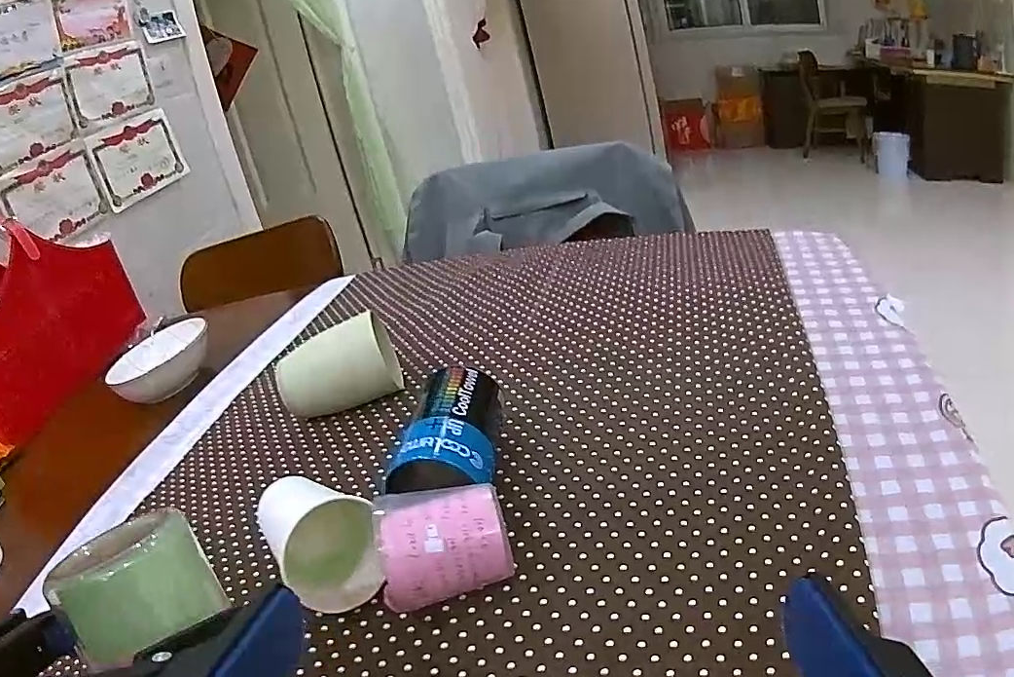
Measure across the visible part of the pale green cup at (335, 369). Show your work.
True span: about 7.6 cm
Opposite edges: (321, 331), (351, 409)
Span in pixels = sqrt((351 - 321)^2 + (409 - 331)^2) = 84 px
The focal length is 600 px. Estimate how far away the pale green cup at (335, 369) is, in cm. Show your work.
Distance from the camera = focal length * true span / span in pixels = 600 * 7.6 / 84 = 54.3 cm
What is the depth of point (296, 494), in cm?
33.7
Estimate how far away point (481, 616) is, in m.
0.321
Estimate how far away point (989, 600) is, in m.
0.241
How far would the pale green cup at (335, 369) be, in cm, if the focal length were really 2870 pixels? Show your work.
Distance from the camera = focal length * true span / span in pixels = 2870 * 7.6 / 84 = 259.7 cm
